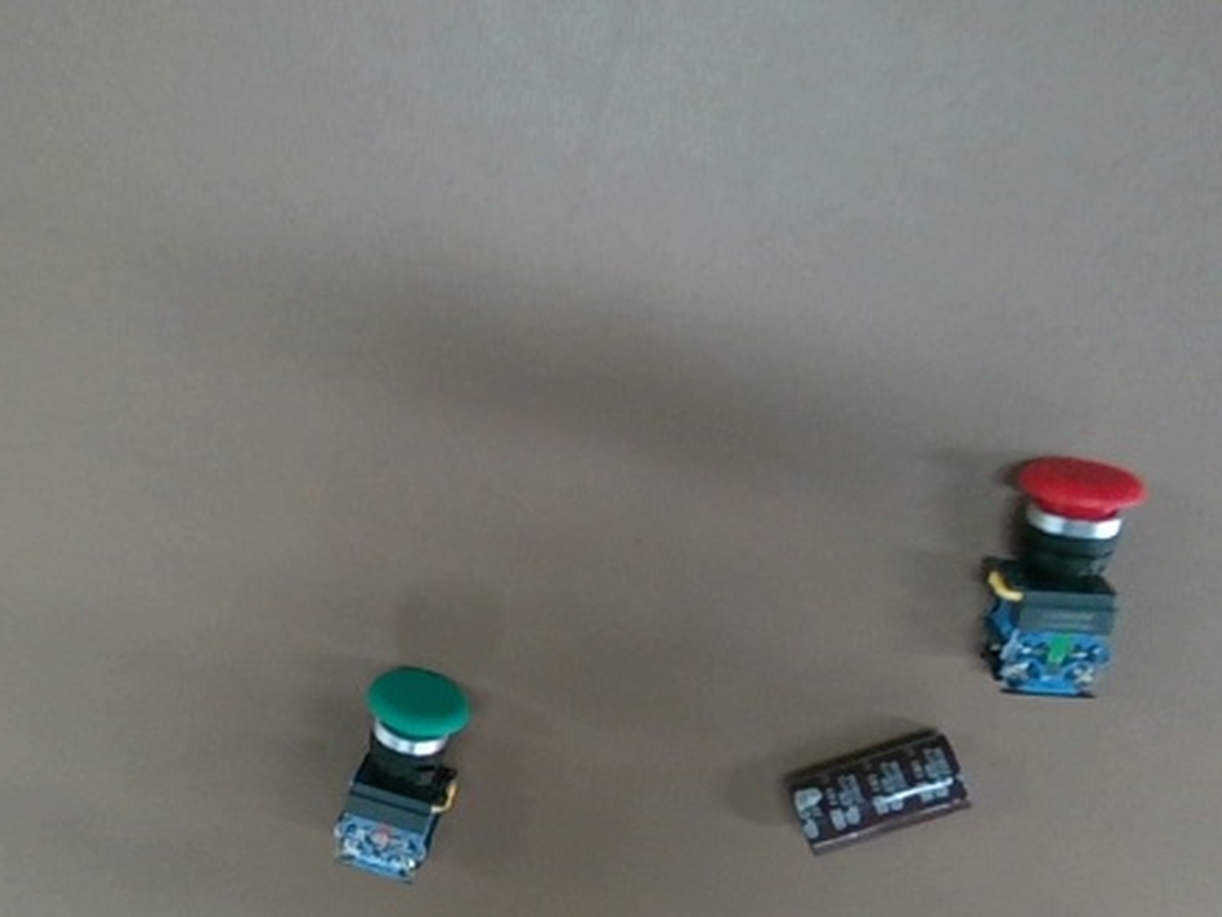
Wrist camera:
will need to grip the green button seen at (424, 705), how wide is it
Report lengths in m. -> Approximately 0.036 metres.
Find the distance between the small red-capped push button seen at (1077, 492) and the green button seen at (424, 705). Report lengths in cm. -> Roughly 23.5 centimetres.
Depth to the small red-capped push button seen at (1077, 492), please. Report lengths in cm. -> It's roughly 35.1 centimetres from the lens.
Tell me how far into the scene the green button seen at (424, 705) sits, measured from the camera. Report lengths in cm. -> The depth is 40.1 centimetres.
